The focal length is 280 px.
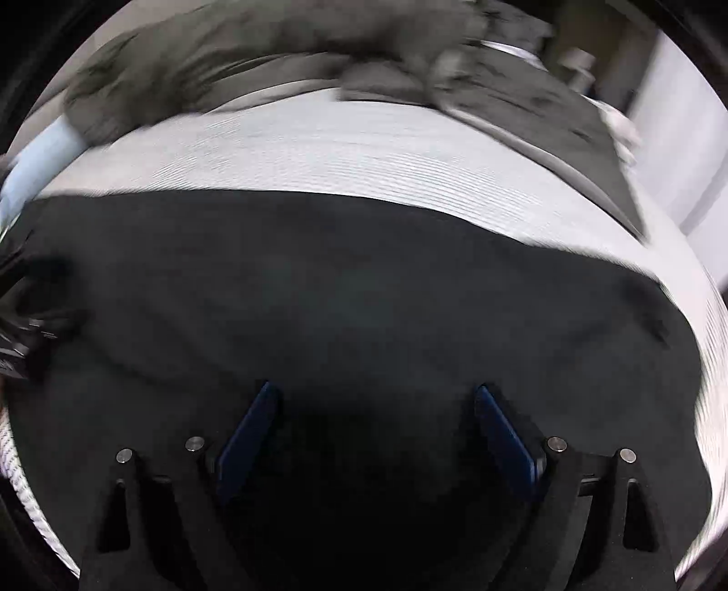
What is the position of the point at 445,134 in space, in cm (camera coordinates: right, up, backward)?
(10.1, 24.1, -32.3)

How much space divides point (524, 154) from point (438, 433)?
0.43m

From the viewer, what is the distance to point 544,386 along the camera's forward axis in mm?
128

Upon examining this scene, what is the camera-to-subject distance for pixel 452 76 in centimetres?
41.3

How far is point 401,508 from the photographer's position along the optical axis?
10.0cm

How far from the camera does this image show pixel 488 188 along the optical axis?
24.3 cm

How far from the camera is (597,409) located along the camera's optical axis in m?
0.12

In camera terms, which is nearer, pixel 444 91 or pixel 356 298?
pixel 356 298

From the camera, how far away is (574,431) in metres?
0.11

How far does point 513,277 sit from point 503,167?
0.690 ft

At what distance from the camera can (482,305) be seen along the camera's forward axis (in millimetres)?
152

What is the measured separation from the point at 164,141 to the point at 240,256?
0.34 m

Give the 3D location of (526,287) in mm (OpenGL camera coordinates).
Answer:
(101, 15, -164)

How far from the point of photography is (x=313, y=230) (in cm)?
16.5

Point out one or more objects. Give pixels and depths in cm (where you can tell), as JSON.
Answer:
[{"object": "pants", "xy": [341, 291]}, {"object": "white bed", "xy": [341, 150], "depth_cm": 24.9}]

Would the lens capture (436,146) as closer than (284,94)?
Yes

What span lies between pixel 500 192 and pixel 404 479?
0.26 meters

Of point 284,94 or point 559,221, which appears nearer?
point 559,221
